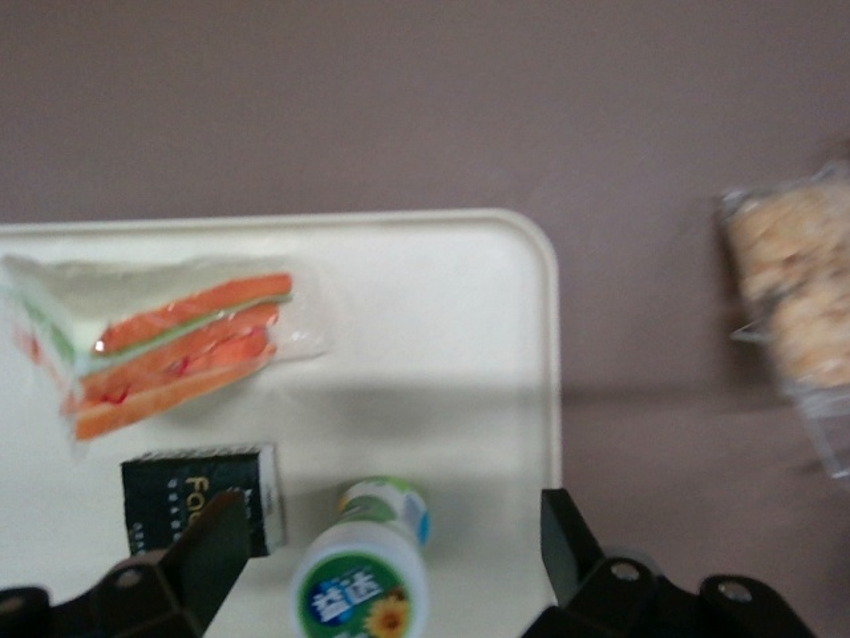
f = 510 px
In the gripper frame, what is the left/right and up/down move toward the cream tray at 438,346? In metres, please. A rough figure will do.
0.01 metres to the right; 0.02 metres up.
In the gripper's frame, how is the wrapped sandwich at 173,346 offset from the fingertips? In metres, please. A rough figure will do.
0.10 metres to the left; 0.04 metres up; 0.06 metres forward.
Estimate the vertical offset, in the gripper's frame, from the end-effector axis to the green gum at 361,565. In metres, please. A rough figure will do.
0.05 metres down.
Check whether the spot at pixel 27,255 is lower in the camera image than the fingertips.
No.
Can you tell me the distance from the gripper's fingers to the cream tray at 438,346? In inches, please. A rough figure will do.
5 inches.
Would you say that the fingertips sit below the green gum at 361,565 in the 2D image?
No.
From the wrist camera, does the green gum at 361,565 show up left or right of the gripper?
Left.
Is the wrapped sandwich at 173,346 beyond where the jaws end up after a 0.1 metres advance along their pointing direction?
No.
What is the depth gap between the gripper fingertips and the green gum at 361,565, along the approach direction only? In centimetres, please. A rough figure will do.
4 centimetres.
